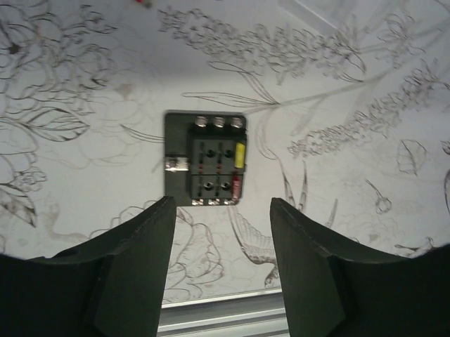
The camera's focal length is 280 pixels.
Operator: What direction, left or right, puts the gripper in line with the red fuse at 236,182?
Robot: right
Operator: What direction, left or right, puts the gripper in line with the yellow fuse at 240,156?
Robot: right
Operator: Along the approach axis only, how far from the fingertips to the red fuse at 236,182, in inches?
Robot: 2.5
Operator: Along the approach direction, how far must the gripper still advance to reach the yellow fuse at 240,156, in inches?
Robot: 2.9
